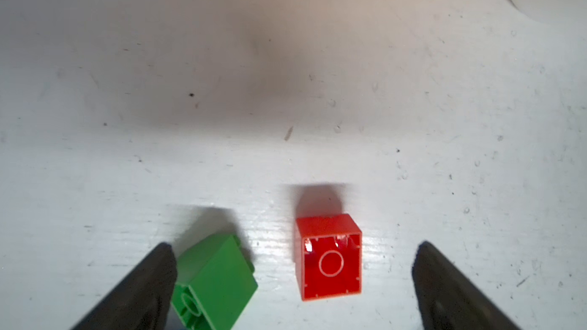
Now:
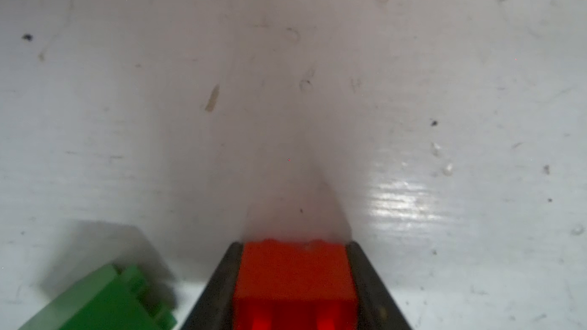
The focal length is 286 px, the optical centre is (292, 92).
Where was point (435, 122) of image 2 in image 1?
[398, 150]
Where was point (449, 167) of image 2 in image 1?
[405, 175]
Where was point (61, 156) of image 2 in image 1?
[196, 164]
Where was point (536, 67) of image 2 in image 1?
[442, 124]
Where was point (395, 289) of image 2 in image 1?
[377, 248]
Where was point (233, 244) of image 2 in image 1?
[291, 219]
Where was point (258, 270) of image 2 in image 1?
[313, 227]
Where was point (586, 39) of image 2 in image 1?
[462, 113]
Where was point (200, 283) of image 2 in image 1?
[266, 248]
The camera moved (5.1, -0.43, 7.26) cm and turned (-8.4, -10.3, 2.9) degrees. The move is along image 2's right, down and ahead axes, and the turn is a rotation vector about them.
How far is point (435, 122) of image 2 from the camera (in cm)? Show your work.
Match in image 1: (398, 150)
Lens distortion: small
Corrected for the turn = (398, 150) rotated by (8.4, 10.3, -2.9) degrees = (461, 103)
Shift in x = 461 - 435 = 26 px
Pixels from centre = 461 - 292 = 169 px
Depth = (focal length · move right - pixels from centre · move ahead) / shift = (286 · 5.1 - 169 · 7.26) / 26 = (1458.6 - 1226.94) / 26 = 231.66 / 26 = 8.9 cm
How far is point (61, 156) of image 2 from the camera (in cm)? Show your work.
Match in image 1: (196, 164)
Lens distortion: small
Corrected for the turn = (196, 164) rotated by (8.4, 10.3, -2.9) degrees = (255, 122)
Shift in x = 255 - 61 = 194 px
Pixels from centre = 255 - 292 = -37 px
Depth = (focal length · move right - pixels from centre · move ahead) / shift = (286 · 5.1 - (-37) · 7.26) / 194 = (1458.6 - (-268.62)) / 194 = 1727.22 / 194 = 8.9 cm
